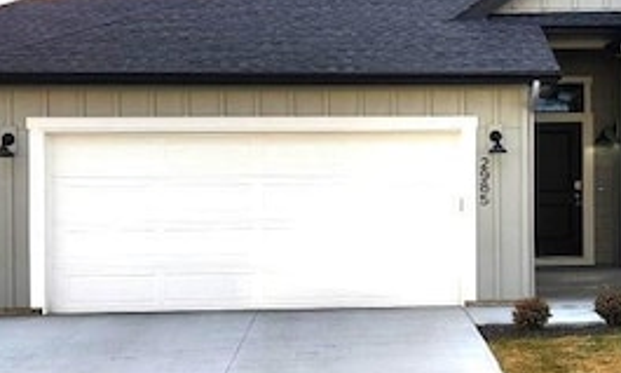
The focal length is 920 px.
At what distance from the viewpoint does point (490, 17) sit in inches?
492

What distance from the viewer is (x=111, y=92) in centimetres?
1150

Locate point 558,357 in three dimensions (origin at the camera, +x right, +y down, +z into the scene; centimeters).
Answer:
(233, 160, 853)

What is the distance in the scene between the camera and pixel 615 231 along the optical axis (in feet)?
45.4

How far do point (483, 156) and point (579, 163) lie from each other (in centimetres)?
344

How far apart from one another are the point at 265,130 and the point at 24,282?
341cm

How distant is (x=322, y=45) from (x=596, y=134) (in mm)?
4783

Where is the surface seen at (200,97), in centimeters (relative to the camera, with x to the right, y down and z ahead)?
(-133, -110, 1145)

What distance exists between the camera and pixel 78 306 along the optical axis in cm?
1178

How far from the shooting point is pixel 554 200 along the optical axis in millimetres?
14019

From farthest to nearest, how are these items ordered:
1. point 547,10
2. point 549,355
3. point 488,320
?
point 547,10, point 488,320, point 549,355

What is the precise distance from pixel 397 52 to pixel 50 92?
13.9ft

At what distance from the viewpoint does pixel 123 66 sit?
11358 millimetres

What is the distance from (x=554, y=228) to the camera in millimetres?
14044

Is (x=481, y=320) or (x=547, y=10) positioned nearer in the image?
(x=481, y=320)

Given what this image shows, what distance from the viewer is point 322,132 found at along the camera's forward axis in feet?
37.4

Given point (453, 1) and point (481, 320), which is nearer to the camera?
point (481, 320)

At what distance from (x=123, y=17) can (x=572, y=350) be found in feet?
26.1

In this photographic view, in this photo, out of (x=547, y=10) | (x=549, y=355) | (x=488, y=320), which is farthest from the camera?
(x=547, y=10)

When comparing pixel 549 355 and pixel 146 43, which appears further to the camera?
pixel 146 43

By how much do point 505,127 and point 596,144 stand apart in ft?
10.9

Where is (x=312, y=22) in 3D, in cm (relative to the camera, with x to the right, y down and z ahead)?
(4, -229, 1279)

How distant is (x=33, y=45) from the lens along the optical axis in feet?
39.9
